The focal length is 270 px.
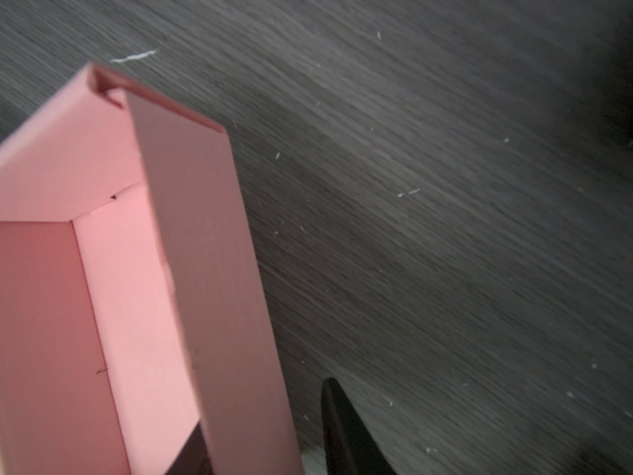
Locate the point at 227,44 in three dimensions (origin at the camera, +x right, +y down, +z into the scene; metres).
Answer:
(-0.041, -0.082, 0.117)

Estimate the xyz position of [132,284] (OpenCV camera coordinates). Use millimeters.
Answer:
(-86, 21, 113)

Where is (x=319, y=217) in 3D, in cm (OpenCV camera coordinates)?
(0.0, -0.8, 12.0)

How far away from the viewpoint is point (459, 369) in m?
0.12

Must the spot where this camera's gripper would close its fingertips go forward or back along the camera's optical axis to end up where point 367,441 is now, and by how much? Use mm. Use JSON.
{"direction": "back", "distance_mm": 26}

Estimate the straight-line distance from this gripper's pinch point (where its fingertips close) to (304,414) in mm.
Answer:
39

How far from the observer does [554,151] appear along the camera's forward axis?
0.396 ft

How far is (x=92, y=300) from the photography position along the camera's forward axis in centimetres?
11.7

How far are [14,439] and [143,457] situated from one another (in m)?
0.05

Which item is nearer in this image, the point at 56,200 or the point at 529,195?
the point at 56,200

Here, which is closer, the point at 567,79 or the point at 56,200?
the point at 56,200

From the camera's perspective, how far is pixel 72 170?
75 millimetres

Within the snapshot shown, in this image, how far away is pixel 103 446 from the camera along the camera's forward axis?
111mm

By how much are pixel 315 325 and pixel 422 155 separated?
83mm

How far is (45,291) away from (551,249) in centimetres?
21.5

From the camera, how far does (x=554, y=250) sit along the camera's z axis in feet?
0.40

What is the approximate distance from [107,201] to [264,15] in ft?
0.34

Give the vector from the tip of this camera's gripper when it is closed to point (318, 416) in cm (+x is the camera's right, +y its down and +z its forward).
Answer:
(1.4, 2.5, 2.9)

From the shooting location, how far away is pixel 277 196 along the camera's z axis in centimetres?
11.9

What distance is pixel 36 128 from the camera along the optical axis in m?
0.06

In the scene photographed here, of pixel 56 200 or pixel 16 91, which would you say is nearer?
pixel 56 200

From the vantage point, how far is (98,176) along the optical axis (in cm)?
8.4

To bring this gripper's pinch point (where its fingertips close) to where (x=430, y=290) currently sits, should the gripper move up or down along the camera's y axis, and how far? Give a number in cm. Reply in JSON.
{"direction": "up", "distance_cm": 3.0}

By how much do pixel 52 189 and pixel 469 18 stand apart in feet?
0.56

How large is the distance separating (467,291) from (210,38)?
15.5 cm
